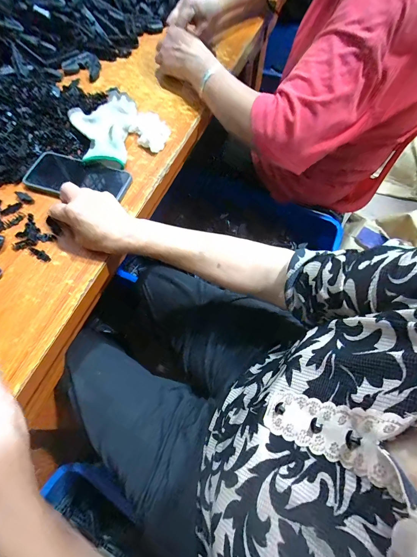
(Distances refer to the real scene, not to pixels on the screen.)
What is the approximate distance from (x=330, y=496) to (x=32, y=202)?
525mm

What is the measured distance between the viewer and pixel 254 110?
1.581 feet

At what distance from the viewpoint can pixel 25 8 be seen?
60.2 cm

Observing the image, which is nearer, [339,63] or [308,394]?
[308,394]

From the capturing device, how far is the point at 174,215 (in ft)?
3.248

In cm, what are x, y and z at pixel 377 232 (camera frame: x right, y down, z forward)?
(52.6, -14.4, 89.1)

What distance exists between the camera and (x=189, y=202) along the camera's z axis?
94.1 centimetres

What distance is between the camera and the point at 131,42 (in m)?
0.670

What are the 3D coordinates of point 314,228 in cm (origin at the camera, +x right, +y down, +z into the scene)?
(31.8, -15.2, 86.3)

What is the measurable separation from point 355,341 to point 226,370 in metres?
0.227

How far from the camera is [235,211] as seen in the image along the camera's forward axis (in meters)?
0.910

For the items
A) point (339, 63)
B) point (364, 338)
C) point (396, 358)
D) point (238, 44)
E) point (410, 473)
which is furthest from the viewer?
point (238, 44)

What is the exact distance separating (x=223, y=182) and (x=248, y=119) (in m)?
0.357

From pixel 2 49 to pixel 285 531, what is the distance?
91.3 centimetres

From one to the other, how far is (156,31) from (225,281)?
70.9 centimetres

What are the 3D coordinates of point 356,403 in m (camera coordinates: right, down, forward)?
(0.110, 0.092, 0.210)

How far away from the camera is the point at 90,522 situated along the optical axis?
0.591 metres

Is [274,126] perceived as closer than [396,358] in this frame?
No

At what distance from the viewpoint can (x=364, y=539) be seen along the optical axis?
15.6 cm

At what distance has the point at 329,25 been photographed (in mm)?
476

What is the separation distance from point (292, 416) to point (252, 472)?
5.5 cm

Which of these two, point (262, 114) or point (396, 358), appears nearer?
point (396, 358)

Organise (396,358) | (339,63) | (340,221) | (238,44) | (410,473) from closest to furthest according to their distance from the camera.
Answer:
(410,473) → (396,358) → (339,63) → (238,44) → (340,221)
